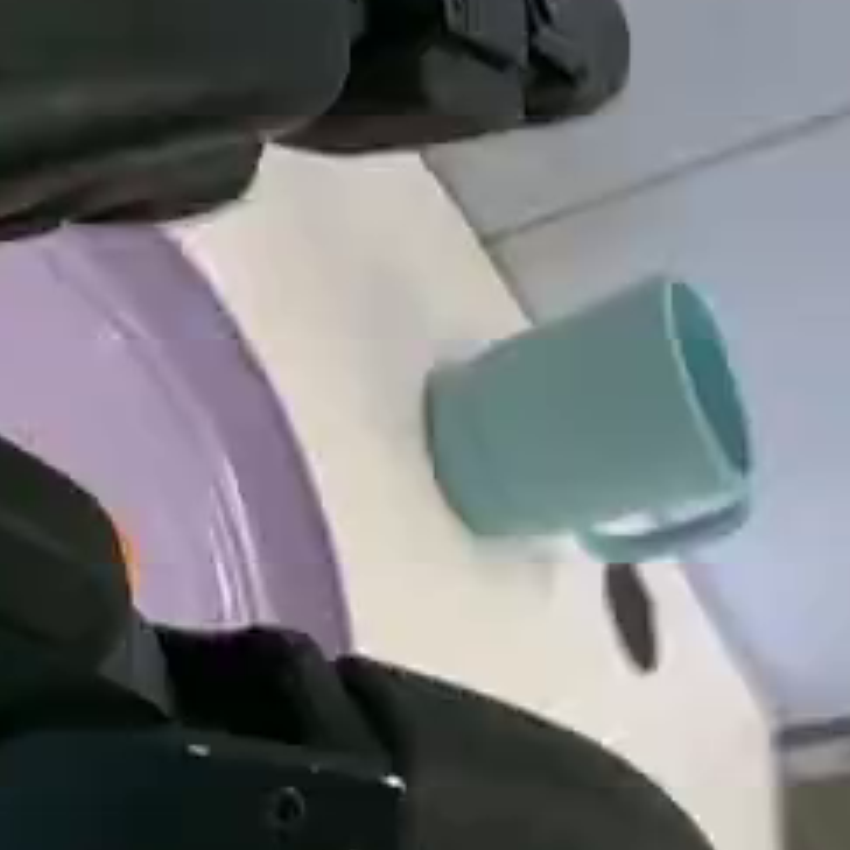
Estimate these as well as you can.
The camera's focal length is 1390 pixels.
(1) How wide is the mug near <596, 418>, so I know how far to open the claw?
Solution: I'd say 0.108 m.
